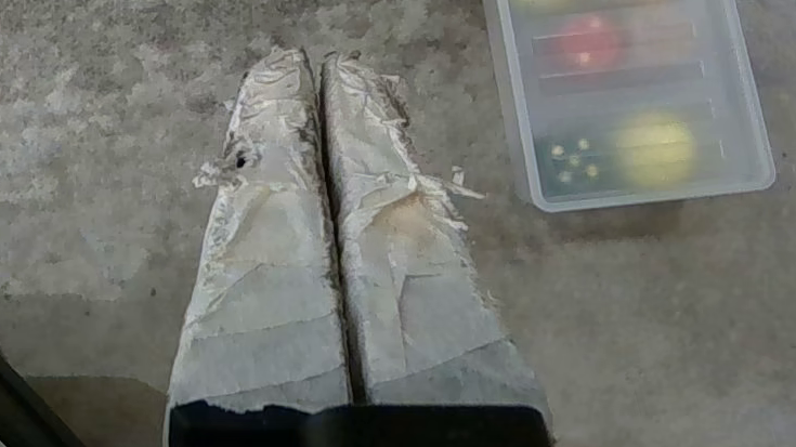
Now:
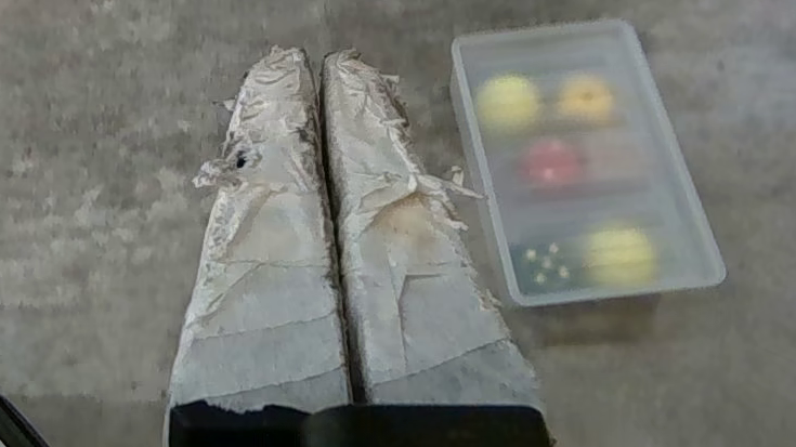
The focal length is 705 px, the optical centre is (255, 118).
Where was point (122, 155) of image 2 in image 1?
[96, 29]
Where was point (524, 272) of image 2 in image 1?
[549, 170]
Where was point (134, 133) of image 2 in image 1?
[109, 3]
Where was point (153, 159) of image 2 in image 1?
[131, 34]
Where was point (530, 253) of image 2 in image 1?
[556, 150]
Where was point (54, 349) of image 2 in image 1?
[35, 246]
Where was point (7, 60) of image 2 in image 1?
out of view
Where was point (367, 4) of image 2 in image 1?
out of view
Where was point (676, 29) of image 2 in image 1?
out of view
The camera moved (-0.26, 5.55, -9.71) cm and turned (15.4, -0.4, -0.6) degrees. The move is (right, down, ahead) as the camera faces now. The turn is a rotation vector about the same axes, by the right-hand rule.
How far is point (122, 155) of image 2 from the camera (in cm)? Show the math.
Same point in image 1: (96, 29)
Lens distortion: small
With the camera's turn undone = (96, 29) rotated by (-15.4, 0.4, 0.6) degrees = (101, 218)
Parallax in y = 218 - 155 = 63 px
Pixels from centre = 218 - 118 = 100 px
Depth = (focal length * move down - pixels from centre * move ahead) / parallax = (705 * 5.55 - 100 * (-9.71)) / 63 = (3912.75 - (-971)) / 63 = 4883.75 / 63 = 77.5 cm
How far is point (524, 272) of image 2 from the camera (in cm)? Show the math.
Same point in image 1: (549, 170)
Lens distortion: small
With the camera's turn undone = (549, 170) rotated by (-15.4, 0.4, 0.6) degrees = (571, 373)
Parallax in y = 373 - 272 = 101 px
Pixels from centre = 373 - 118 = 255 px
Depth = (focal length * move down - pixels from centre * move ahead) / parallax = (705 * 5.55 - 255 * (-9.71)) / 101 = (3912.75 - (-2476.05)) / 101 = 6388.8 / 101 = 63.3 cm
